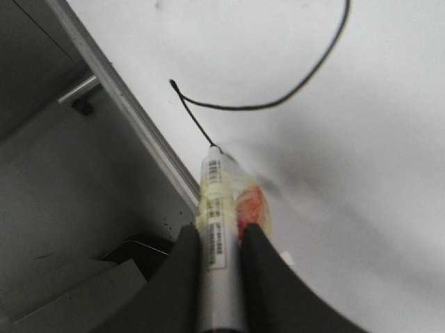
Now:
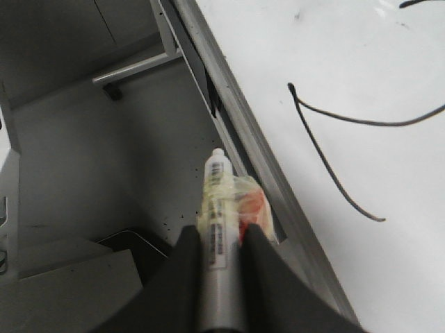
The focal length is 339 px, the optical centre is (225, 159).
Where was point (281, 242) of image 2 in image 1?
hidden
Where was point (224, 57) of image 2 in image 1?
[111, 64]
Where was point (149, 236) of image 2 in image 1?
[153, 240]
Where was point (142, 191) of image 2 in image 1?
[135, 198]
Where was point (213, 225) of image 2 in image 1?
moved
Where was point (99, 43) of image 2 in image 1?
[53, 62]
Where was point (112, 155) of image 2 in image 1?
[98, 170]
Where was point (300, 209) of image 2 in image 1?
hidden
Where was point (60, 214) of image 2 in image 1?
[62, 240]
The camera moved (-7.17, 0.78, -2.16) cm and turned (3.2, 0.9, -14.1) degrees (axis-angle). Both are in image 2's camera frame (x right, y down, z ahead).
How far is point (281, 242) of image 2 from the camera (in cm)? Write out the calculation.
Same point in image 1: hidden, so can't triangulate
Depth by eye: about 24.4 cm
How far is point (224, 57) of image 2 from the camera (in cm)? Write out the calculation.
Same point in image 1: (111, 64)
Lens distortion: small
Corrected for the turn = (111, 64) rotated by (-3.2, -0.9, 14.1) degrees = (131, 58)
Shift in x = 131 - 224 = -93 px
Pixels from centre = 131 - 225 = -94 px
Depth = (focal length * move right - pixels from centre * move ahead) / shift = (339 * (-7.17) - (-94) * (-2.16)) / (-93) = (-2430.63 - 203.04) / (-93) = -2633.67 / (-93) = 28.3 cm
